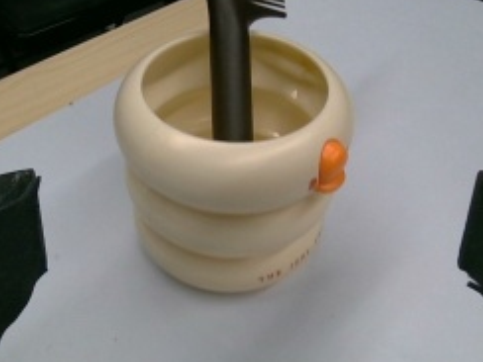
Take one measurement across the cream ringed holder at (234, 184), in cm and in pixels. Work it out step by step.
True size ≈ 8.7 cm
Edge pixels: (125, 162), (347, 162)
Size in the image = 347 - 125 = 222 px
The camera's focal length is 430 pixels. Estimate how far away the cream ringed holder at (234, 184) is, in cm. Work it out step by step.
Distance from the camera = focal length · true size / size in the image = 430 · 8.7 / 222 = 16.9 cm
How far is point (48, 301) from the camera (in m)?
0.21
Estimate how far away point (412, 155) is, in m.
0.29
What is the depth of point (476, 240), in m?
0.09
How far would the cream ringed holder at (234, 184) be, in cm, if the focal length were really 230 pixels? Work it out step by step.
Distance from the camera = focal length · true size / size in the image = 230 · 8.7 / 222 = 9.0 cm
